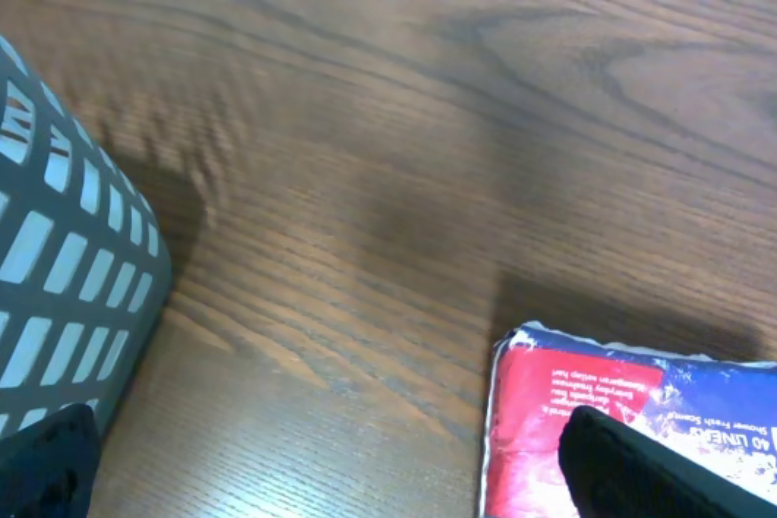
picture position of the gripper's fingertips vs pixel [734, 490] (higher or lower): higher
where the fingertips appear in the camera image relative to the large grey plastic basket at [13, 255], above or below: below
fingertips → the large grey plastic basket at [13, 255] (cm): 11.9
